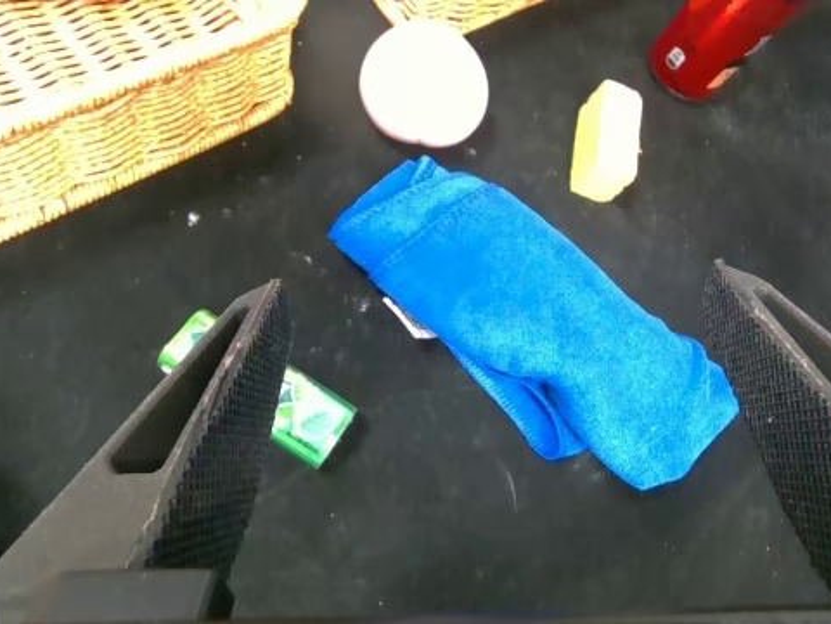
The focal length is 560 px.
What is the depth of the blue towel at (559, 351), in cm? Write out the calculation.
Real size ≈ 19.6 cm
Opposite edges: (366, 196), (694, 459)
Size in the image = sqrt((694 - 366)^2 + (459 - 196)^2) = 420 px
Distance = focal length * real size / size in the image = 560 * 19.6 / 420 = 26.1 cm
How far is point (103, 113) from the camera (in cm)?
22.0
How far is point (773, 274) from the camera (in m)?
0.373
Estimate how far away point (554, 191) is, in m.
0.342
